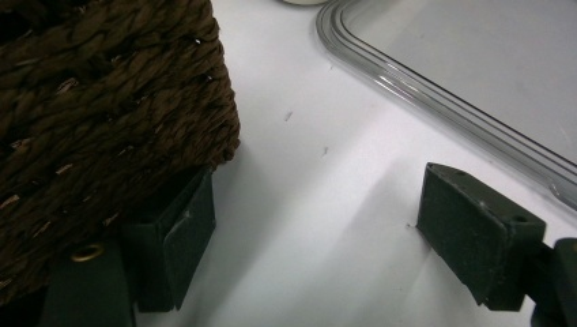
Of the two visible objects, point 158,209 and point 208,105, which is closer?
point 158,209

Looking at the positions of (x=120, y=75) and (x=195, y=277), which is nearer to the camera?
(x=120, y=75)

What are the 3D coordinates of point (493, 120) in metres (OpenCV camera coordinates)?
(0.087, -0.018, 0.123)

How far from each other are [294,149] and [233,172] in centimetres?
2.5

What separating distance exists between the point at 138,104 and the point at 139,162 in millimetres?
18

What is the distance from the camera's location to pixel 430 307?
88mm

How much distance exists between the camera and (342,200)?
10.5 centimetres

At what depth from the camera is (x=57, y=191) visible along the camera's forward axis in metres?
0.067

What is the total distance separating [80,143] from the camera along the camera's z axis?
6.5 cm

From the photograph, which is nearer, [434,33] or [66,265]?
[66,265]

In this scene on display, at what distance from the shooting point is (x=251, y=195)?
105mm

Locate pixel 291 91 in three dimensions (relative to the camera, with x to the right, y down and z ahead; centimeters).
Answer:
(0.2, -3.1, 13.0)

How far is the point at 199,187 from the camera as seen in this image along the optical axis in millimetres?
78

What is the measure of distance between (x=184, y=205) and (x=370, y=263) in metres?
0.061

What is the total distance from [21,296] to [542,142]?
180mm

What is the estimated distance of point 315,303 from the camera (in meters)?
0.088

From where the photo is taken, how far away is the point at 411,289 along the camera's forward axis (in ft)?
0.296

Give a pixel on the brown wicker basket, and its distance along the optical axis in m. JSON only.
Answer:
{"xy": [102, 102], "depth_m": 0.062}
